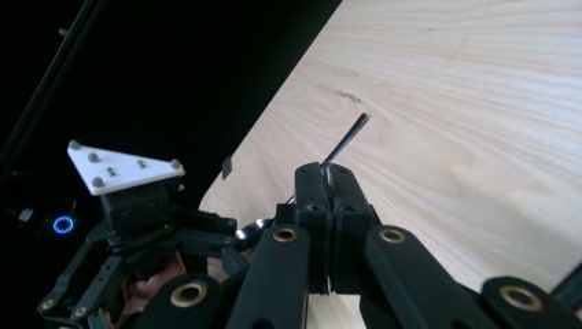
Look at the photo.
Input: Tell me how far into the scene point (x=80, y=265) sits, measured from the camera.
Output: About 20.9 cm.
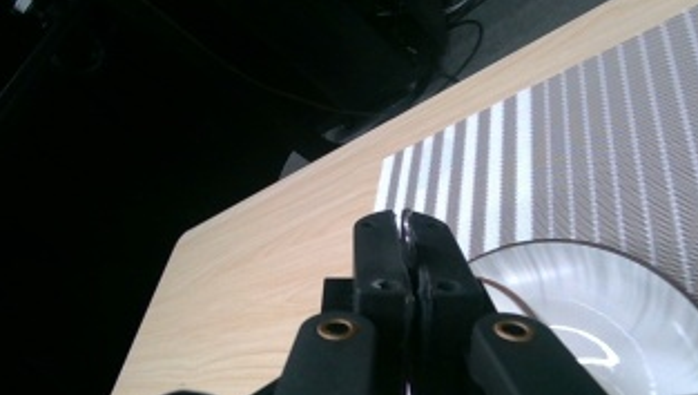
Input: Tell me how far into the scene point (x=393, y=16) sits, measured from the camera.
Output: About 169.6 cm.
